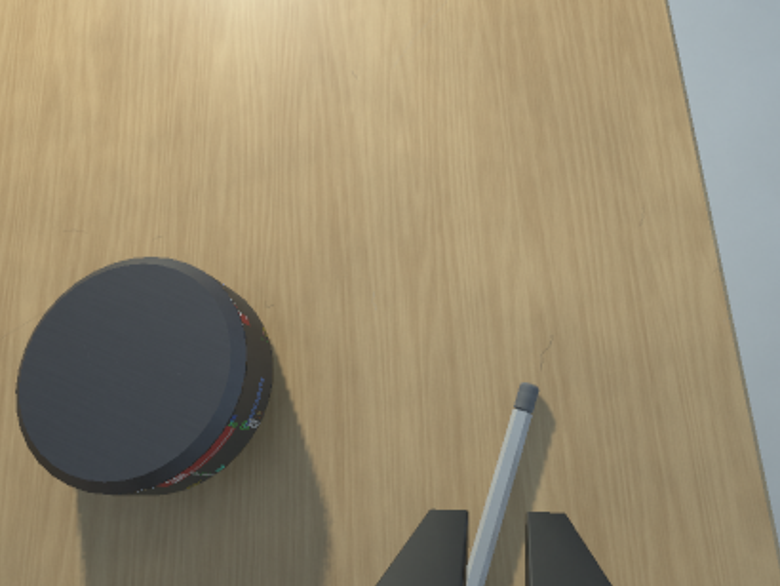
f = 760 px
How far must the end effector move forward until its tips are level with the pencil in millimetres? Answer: The pencil lies ahead of the gripper tips, along the gripper axis, by 101 mm.
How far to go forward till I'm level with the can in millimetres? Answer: Along the tool axis, the can sits beyond the tool tip by 117 mm.
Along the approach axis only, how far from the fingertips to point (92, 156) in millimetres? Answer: Only counting the approach direction, point (92, 156) is forward of the fingertip plane by 221 mm.
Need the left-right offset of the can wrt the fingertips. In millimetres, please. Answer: Compared with the fingertips, the can sits off to the side by 126 mm left.
